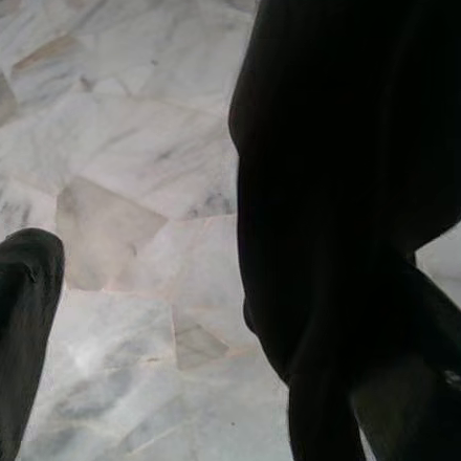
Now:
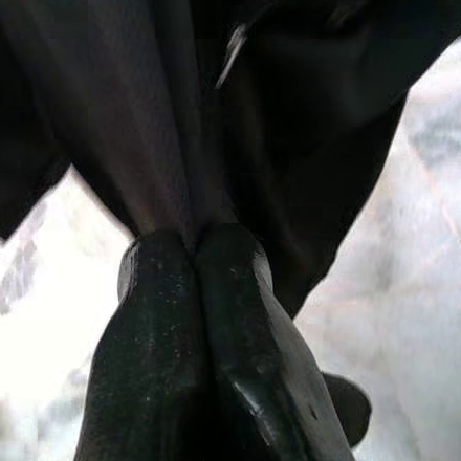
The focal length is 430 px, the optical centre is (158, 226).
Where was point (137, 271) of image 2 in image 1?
on the gripper
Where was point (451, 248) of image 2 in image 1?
hidden
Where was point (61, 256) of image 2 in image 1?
hidden
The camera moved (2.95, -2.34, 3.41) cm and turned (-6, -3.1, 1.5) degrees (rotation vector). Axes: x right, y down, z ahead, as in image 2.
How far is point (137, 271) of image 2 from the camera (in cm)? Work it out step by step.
In image 1: it moves with the camera, so can't triangulate
Depth ≈ 7.2 cm
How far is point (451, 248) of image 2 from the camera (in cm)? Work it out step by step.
In image 1: hidden, so can't triangulate
Depth ≈ 65.2 cm
